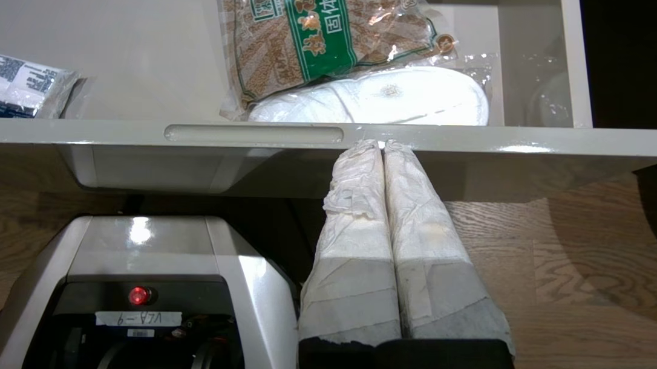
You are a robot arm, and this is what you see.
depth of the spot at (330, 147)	10.3 inches.
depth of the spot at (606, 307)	26.9 inches.
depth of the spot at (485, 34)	16.0 inches.
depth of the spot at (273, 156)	11.3 inches.
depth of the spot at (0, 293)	32.5 inches.
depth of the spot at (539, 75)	12.0 inches.
